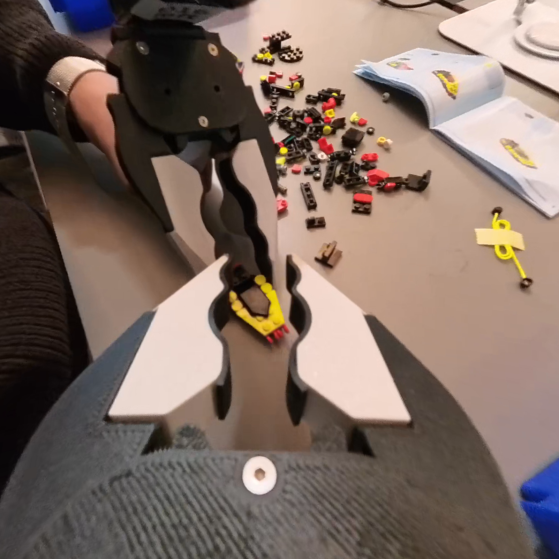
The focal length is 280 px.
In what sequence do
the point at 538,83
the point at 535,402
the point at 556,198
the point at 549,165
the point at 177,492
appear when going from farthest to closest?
the point at 538,83
the point at 549,165
the point at 556,198
the point at 535,402
the point at 177,492

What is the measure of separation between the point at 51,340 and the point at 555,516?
0.25 m

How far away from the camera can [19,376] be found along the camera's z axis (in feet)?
0.44

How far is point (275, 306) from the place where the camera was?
19.2 cm

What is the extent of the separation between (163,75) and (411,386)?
0.18 meters

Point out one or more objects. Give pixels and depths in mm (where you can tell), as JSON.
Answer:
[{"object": "open instruction booklet", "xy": [470, 120], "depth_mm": 300}, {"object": "model", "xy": [258, 308], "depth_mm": 187}, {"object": "taped yellow cord", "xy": [503, 240]}]

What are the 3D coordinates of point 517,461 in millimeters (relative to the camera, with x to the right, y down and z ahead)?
(131, 102, 165)

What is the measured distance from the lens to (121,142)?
0.14m

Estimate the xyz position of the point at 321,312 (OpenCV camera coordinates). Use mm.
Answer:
(14, 11, 95)

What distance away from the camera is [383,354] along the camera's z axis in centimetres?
8.1

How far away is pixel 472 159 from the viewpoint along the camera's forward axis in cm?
27.8

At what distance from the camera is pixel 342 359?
78mm

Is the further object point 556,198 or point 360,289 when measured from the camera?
point 556,198

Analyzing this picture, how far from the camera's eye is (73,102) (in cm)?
18.1

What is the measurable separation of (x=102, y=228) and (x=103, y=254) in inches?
1.06

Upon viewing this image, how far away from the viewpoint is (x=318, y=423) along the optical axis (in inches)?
2.86

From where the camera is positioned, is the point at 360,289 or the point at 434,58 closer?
the point at 360,289
